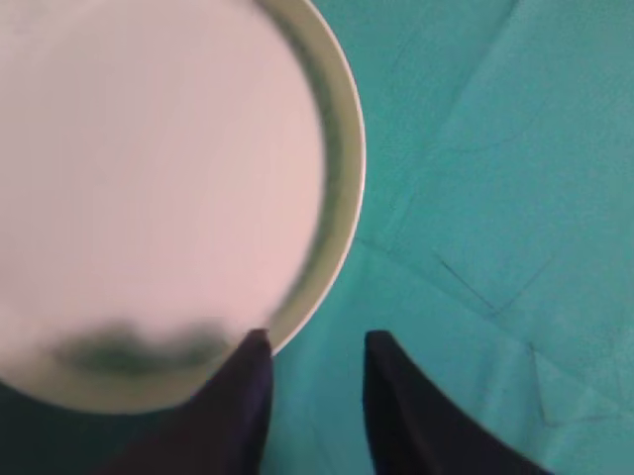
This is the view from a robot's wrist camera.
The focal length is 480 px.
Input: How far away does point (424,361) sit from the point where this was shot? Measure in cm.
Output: 22
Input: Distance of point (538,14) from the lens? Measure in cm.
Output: 22
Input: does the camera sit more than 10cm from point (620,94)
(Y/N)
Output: Y
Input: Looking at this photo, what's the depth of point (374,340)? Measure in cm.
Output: 11
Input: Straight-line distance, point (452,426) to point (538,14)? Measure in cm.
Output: 20
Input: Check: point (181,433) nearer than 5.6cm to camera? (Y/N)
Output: N
